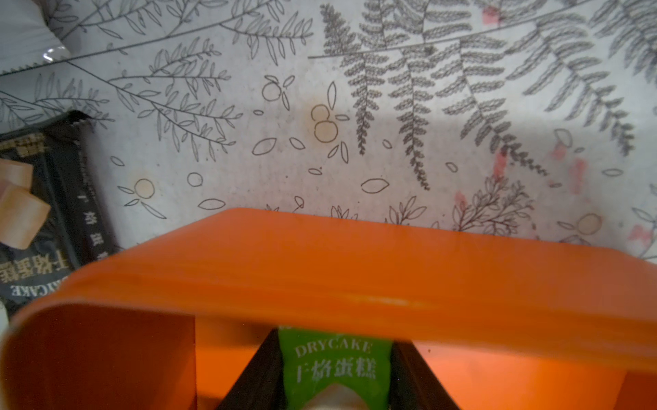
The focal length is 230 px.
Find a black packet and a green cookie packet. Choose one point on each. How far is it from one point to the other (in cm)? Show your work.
Black packet: pixel (72, 241), depth ≈ 8.7 cm
Green cookie packet: pixel (325, 359), depth ≈ 7.0 cm
Offset across the image ≈ 10.1 cm
Depth offset = 8.7 - 7.0 = 1.7 cm
Total distance = √(offset across the image² + depth offset²) = √(10.1² + 1.7²) = 10.2 cm
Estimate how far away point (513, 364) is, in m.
0.098
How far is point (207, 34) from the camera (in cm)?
8.4
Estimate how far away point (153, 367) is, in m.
0.077
